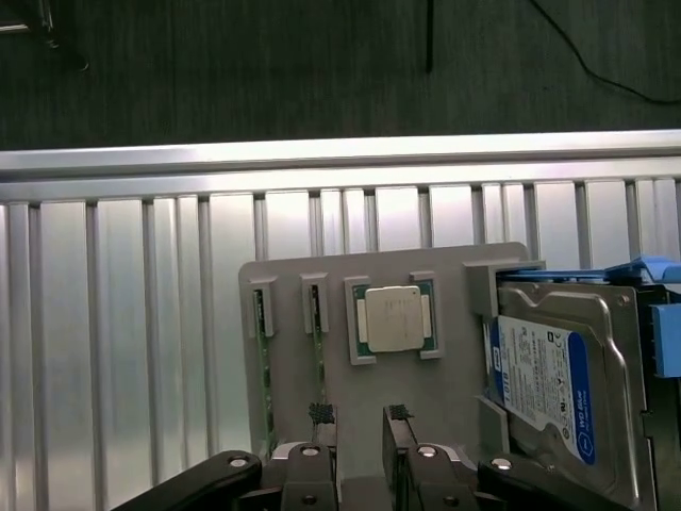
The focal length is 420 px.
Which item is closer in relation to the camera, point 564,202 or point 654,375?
point 654,375

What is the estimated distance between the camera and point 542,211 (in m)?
0.312

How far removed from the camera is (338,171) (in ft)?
1.005

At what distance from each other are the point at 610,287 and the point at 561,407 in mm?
71

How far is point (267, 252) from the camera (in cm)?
30.1

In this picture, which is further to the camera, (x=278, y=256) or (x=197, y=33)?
(x=197, y=33)

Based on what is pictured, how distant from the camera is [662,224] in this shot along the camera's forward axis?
0.318m

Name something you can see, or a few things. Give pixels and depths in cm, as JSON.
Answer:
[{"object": "ram", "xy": [317, 357], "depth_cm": 28.3}, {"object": "hard drive", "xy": [545, 388], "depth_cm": 21.5}, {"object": "square processor chip", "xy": [394, 318], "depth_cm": 28.2}, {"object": "grey holder", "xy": [452, 279], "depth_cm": 29.9}]

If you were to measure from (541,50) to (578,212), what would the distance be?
115.0 centimetres

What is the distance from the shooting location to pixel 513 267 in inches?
10.26

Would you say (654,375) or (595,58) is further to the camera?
(595,58)

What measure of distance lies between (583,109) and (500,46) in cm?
30.6

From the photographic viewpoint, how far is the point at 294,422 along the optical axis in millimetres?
289

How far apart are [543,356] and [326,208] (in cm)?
17.0

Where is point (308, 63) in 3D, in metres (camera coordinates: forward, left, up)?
(1.166, 0.088, 0.551)

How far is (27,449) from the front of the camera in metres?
0.288

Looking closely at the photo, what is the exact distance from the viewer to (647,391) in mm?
151

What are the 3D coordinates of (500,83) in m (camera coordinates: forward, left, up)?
(1.203, -0.466, 0.512)
